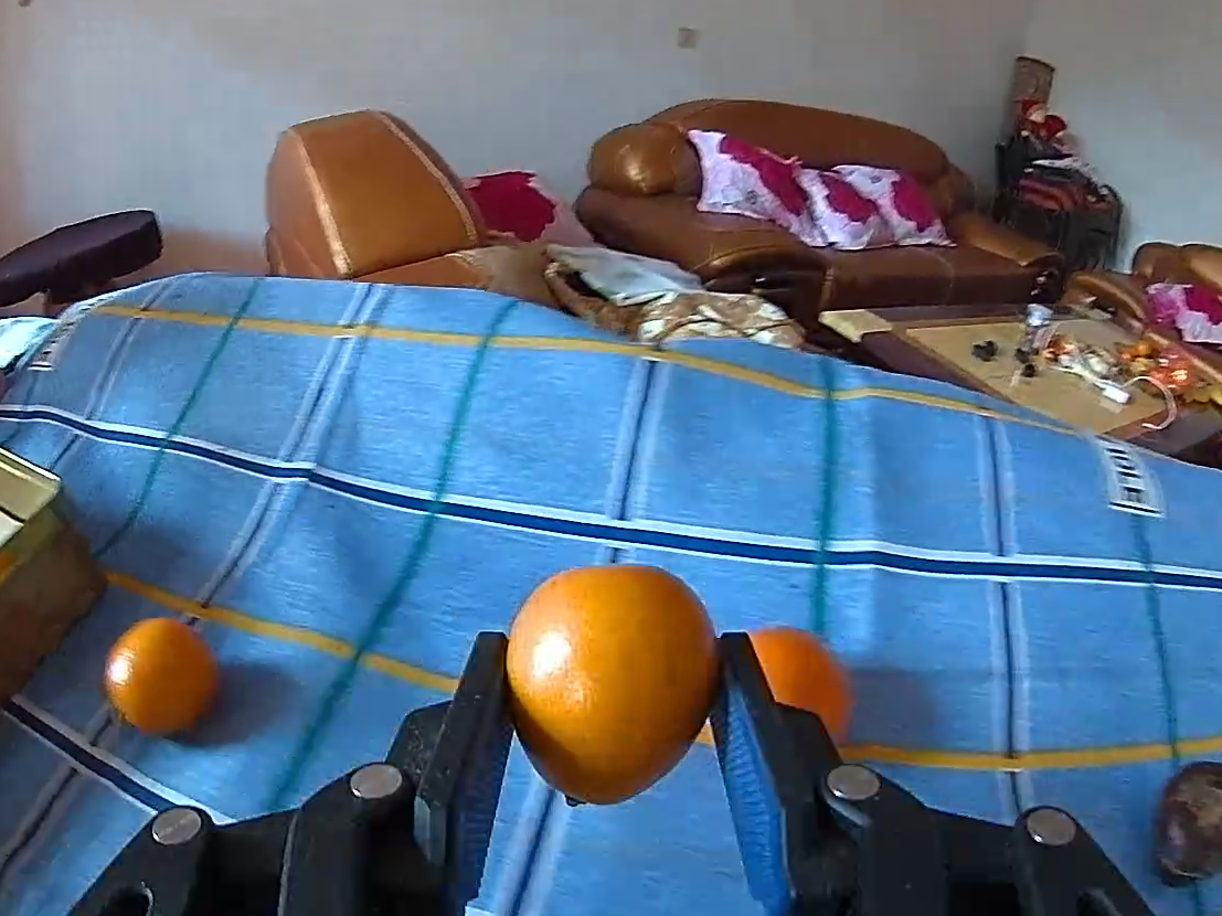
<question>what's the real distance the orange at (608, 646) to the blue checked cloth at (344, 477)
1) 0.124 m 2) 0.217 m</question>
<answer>2</answer>
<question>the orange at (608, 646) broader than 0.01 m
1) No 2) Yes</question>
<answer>2</answer>
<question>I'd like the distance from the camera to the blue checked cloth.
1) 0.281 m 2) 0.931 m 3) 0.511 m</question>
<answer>1</answer>
